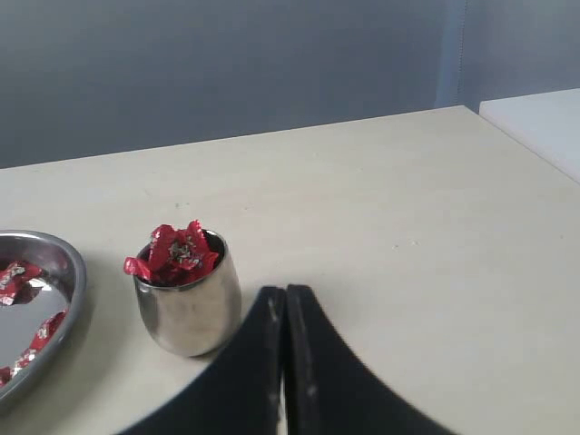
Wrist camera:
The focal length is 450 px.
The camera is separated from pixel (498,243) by 418 millimeters.
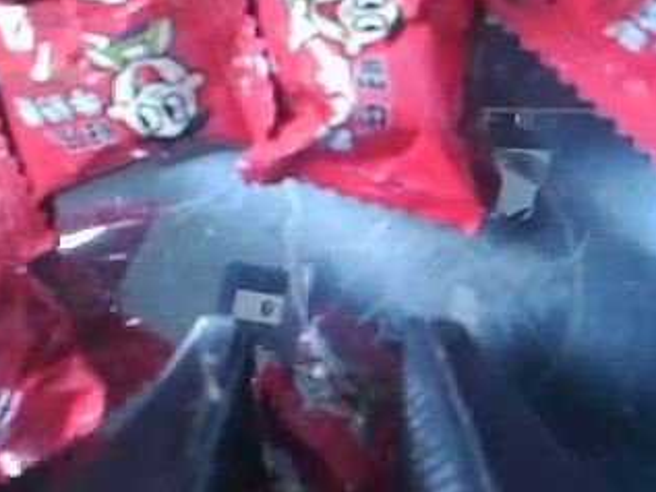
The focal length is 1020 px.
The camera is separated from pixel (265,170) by 127 millimeters.
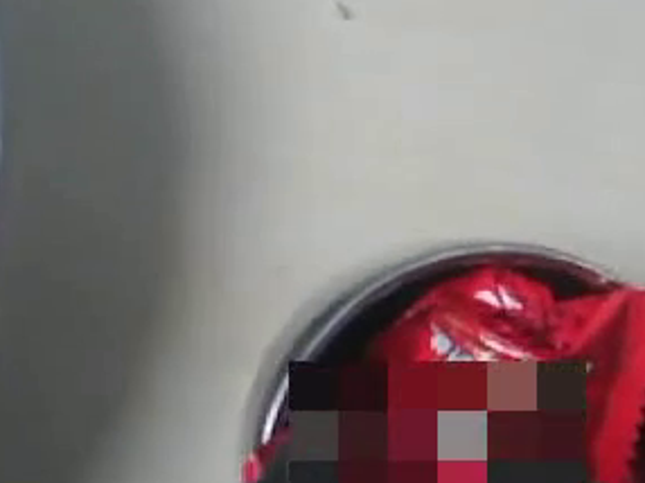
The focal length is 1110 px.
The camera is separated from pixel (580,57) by 238 millimeters.
